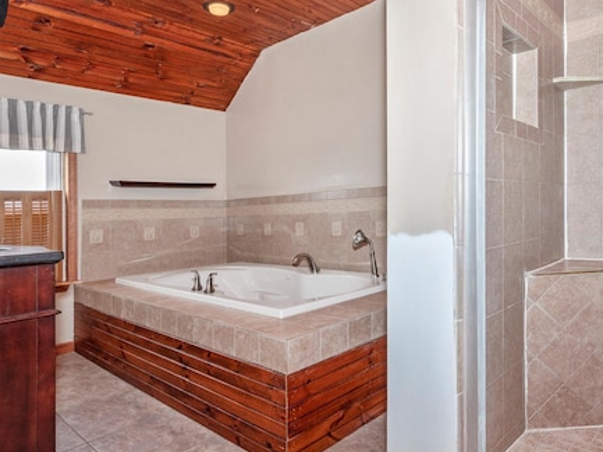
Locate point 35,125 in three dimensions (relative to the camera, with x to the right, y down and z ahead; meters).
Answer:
(-1.88, -0.73, 3.50)

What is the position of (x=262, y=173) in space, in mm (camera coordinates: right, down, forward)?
(-337, -487, 4201)

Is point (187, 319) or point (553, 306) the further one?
point (187, 319)

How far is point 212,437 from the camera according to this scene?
2.27 metres

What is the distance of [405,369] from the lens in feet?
4.66

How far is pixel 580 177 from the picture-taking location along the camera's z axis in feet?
7.87

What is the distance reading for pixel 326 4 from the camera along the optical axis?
323 cm

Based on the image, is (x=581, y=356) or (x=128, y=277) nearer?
(x=581, y=356)

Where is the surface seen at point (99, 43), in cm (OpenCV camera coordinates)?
(-143, -132, 341)

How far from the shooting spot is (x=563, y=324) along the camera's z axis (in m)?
1.97

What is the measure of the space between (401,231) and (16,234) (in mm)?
3206

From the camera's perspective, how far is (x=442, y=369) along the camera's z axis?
1325 mm

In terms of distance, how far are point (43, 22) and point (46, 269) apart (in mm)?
2163

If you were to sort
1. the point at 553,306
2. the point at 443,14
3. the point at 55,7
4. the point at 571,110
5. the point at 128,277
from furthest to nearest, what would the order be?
1. the point at 128,277
2. the point at 55,7
3. the point at 571,110
4. the point at 553,306
5. the point at 443,14

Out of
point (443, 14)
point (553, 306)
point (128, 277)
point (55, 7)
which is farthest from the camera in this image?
point (128, 277)

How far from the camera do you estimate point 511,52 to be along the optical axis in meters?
1.97

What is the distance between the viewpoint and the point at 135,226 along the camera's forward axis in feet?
13.4

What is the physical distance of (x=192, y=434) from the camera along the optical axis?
7.58 ft

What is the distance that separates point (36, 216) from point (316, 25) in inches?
101

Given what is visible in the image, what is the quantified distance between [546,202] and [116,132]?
3346mm

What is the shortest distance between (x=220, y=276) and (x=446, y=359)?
2.84 m

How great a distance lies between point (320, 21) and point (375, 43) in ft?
1.92

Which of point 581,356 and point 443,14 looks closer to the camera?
point 443,14
